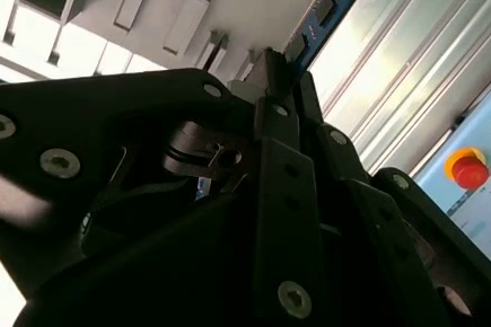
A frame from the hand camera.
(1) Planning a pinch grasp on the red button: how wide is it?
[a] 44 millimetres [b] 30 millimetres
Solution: b
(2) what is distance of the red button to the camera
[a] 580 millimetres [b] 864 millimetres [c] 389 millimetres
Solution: c
